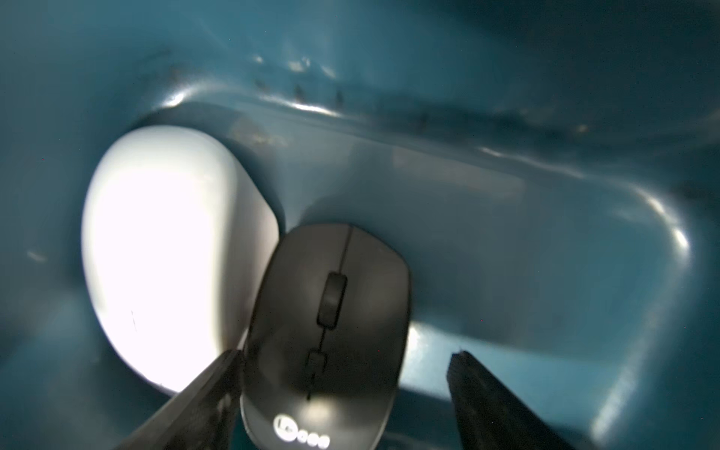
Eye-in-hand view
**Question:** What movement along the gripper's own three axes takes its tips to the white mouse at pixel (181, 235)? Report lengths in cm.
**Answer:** 5.4 cm to the left, 4.8 cm up and 0.7 cm forward.

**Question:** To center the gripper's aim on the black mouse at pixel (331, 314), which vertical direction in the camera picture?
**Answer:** Should be up.

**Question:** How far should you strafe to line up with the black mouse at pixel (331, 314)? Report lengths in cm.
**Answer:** It comes to 0.7 cm to the left.

